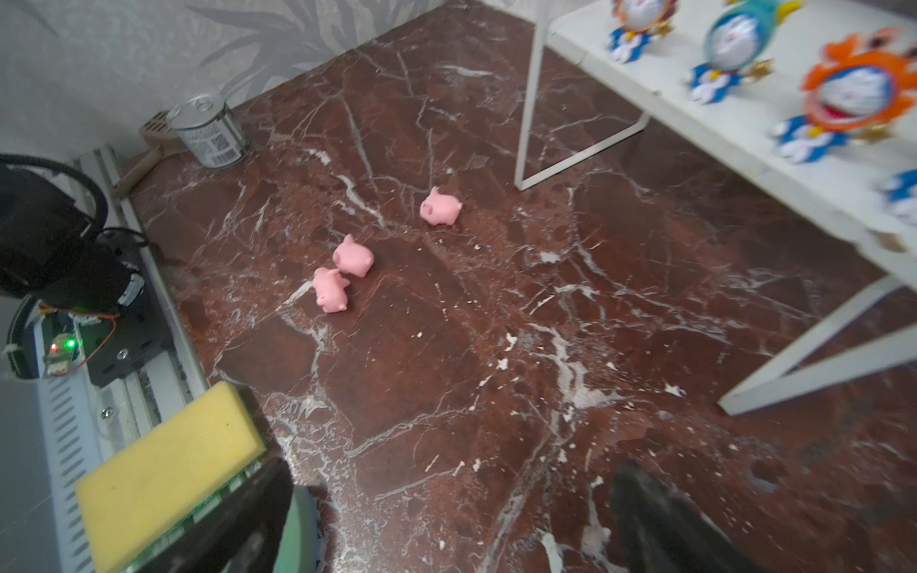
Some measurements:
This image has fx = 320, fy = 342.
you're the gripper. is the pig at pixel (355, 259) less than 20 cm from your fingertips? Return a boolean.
False

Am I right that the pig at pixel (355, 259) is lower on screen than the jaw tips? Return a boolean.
False.

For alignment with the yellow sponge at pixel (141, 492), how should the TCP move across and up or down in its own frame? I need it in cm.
22.6 cm to the left, then 14.9 cm down.

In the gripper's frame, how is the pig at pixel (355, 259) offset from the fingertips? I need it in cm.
9.2 cm to the left, then 4.0 cm down, then 25.5 cm forward.

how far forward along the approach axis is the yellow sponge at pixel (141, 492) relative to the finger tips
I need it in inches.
3.6 in.

